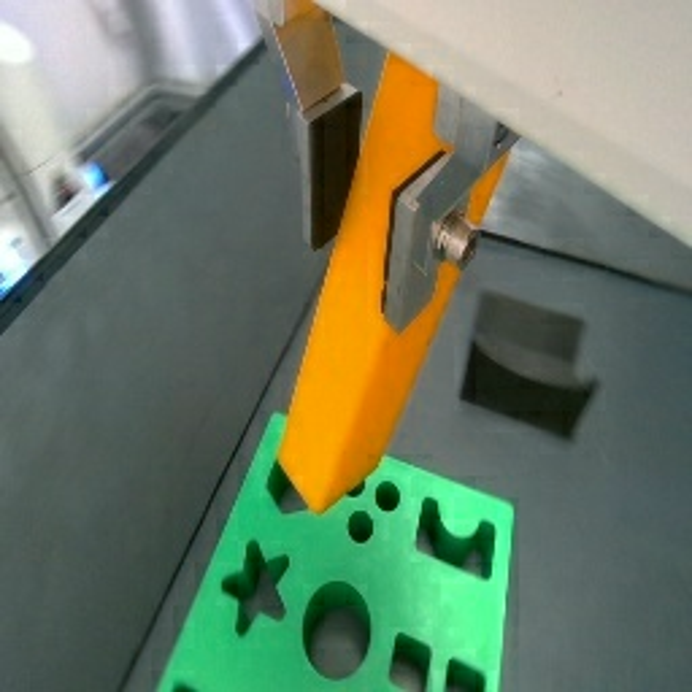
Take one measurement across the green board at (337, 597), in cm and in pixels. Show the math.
Actual size ≈ 23.0 cm
Opposite edges: (215, 551), (501, 659)
Apparent size = √((501 - 215)² + (659 - 551)²) = 306 px
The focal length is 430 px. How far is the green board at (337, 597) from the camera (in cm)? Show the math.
Distance from the camera = focal length · actual size / apparent size = 430 · 23.0 / 306 = 32.3 cm
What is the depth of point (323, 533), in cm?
35.7
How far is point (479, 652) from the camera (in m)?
0.307
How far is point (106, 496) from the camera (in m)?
0.361
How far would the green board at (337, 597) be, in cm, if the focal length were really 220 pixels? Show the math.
Distance from the camera = focal length · actual size / apparent size = 220 · 23.0 / 306 = 16.5 cm
